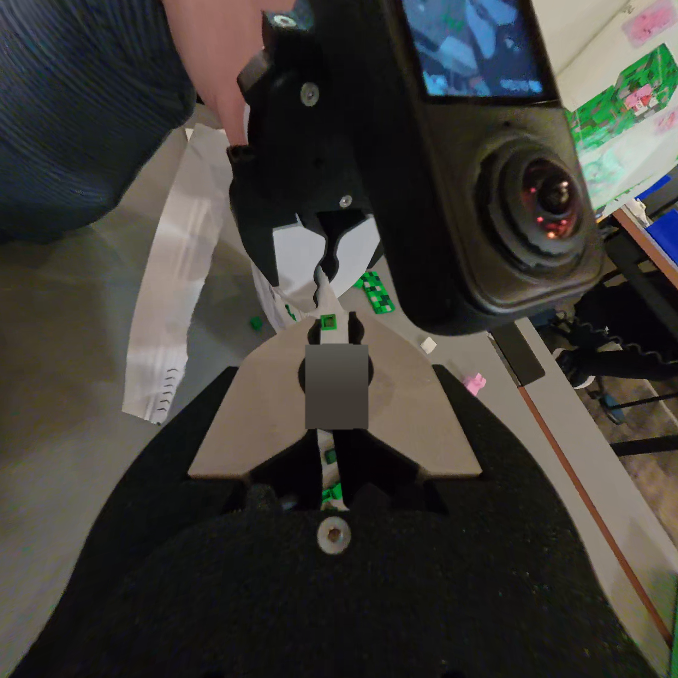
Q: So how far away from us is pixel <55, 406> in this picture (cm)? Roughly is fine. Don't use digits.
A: nineteen centimetres
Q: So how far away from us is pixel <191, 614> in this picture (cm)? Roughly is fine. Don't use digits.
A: four centimetres
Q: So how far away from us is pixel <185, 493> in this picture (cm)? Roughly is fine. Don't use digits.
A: six centimetres
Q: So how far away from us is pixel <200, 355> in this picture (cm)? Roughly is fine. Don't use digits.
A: twenty-five centimetres
